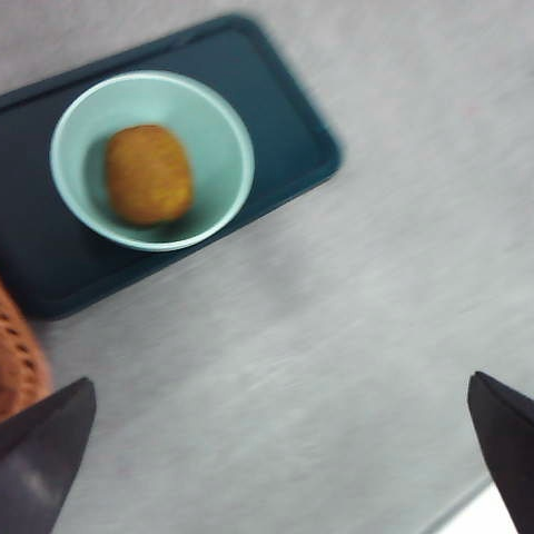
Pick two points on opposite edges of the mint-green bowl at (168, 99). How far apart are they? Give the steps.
True size ≈ 12.4 cm
Opposite edges: (85, 93), (221, 228)
Size in pixels = sqrt((221 - 85)^2 + (228 - 93)^2) = 192 px
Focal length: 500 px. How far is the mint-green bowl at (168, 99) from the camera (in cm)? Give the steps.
Depth = focal length * true size / size in pixels = 500 * 12.4 / 192 = 32.3 cm
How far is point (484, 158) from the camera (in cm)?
45.4
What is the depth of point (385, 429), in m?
0.365
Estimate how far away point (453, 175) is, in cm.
44.2
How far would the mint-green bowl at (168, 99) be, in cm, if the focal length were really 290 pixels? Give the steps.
Depth = focal length * true size / size in pixels = 290 * 12.4 / 192 = 18.7 cm
